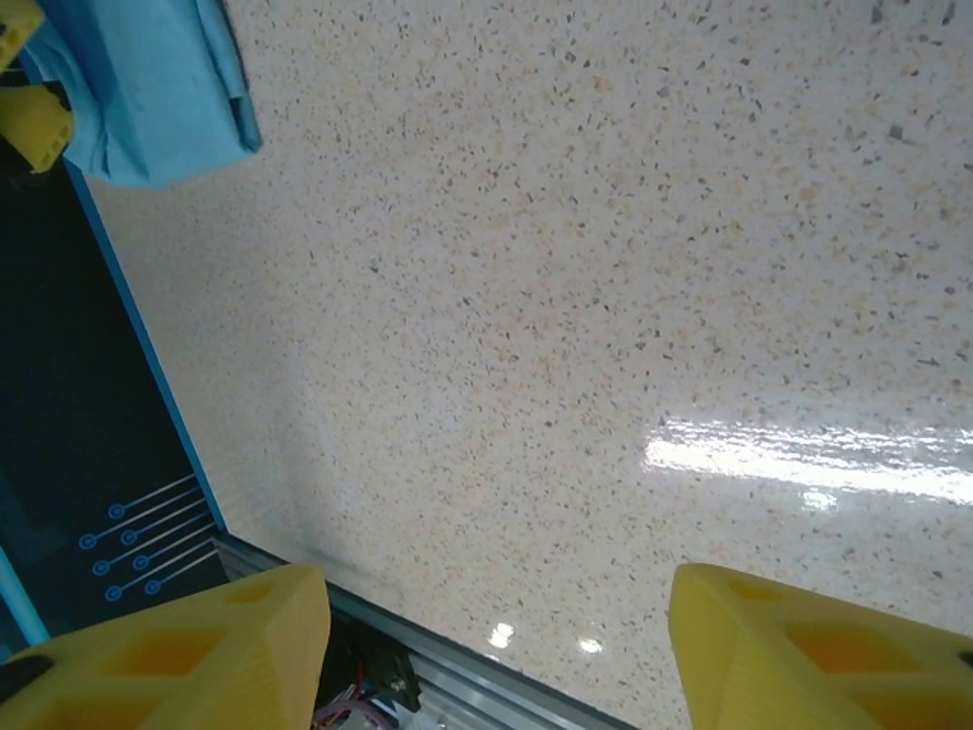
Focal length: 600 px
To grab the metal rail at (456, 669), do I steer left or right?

Confirmed: left.

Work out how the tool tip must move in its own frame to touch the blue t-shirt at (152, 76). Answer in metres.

You'd move 0.225 metres to the left, 0.075 metres up and 0.365 metres forward.

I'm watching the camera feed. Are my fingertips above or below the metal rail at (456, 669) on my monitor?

The fingertips appear above the metal rail at (456, 669) in the image.

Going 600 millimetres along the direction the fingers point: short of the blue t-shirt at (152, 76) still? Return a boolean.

false

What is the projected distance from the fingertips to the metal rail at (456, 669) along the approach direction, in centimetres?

23.8 centimetres along the approach axis.

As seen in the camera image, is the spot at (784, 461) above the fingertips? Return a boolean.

True.

